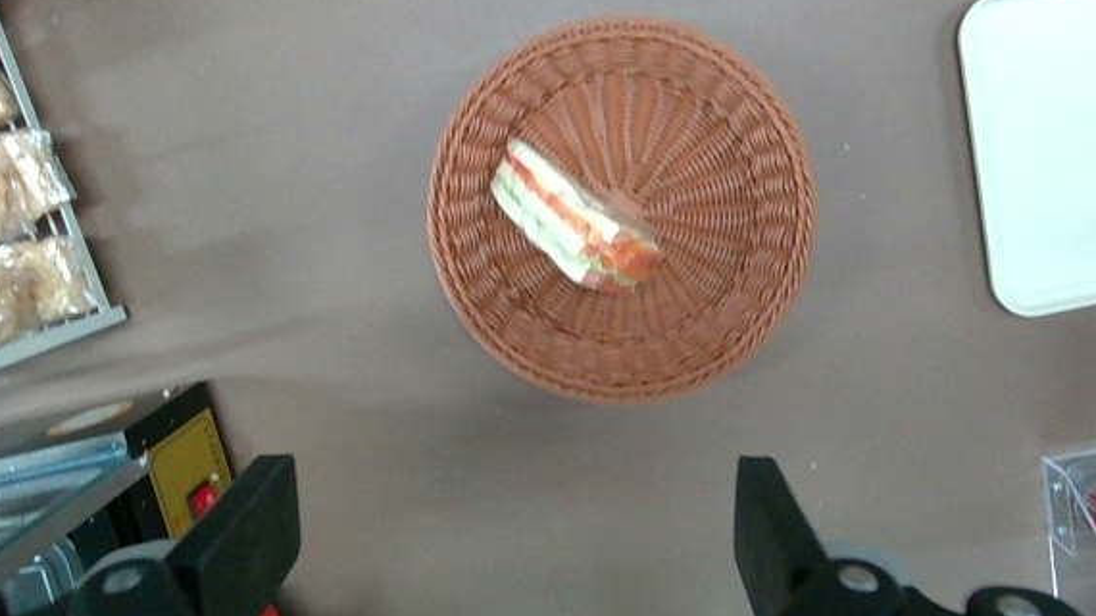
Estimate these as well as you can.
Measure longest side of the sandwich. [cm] 14.2 centimetres
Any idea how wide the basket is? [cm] 29.1 centimetres
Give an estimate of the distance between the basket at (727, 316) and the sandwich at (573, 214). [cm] 16.6 centimetres
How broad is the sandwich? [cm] 5.0 centimetres
